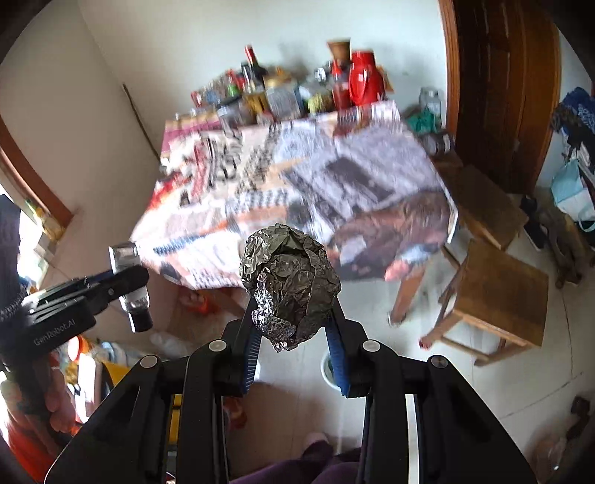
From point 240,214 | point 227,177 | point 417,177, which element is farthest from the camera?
point 227,177

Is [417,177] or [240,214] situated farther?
[240,214]

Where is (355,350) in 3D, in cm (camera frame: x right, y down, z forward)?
(2.4, 3.8, 7.6)

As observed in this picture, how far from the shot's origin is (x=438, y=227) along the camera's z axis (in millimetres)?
318

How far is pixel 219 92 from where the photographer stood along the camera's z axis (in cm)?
79.1

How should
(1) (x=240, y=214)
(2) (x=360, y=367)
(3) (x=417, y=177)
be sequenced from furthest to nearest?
(1) (x=240, y=214) → (3) (x=417, y=177) → (2) (x=360, y=367)

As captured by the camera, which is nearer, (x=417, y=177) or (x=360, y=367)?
(x=360, y=367)

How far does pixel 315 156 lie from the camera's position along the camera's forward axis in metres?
0.483

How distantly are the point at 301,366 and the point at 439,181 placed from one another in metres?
0.858

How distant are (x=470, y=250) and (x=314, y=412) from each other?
0.818 m

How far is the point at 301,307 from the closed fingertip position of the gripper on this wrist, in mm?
42

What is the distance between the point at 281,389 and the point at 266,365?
0.132 metres

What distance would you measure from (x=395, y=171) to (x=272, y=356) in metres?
0.886

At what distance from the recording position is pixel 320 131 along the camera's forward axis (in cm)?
55.4

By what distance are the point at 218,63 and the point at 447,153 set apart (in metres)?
1.017

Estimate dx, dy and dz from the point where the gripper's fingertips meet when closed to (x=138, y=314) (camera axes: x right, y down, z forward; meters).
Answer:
(-0.126, 0.018, 0.022)

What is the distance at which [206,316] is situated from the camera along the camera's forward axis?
110.0 cm

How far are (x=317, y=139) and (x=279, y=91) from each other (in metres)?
0.214

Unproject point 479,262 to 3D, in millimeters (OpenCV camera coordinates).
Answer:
(532, 45, 484)

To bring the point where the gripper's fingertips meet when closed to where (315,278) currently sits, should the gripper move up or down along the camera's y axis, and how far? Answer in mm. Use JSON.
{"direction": "up", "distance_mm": 23}

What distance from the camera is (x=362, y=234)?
1.182ft

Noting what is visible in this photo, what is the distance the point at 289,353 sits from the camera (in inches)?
36.52

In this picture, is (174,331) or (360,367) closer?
(360,367)

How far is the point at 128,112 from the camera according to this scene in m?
0.810

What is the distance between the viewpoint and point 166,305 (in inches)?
42.69

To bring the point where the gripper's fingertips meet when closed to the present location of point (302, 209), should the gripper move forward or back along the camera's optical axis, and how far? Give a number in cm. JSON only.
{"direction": "forward", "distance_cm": 26.7}

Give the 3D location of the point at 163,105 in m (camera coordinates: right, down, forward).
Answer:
(-0.628, -0.696, 0.848)
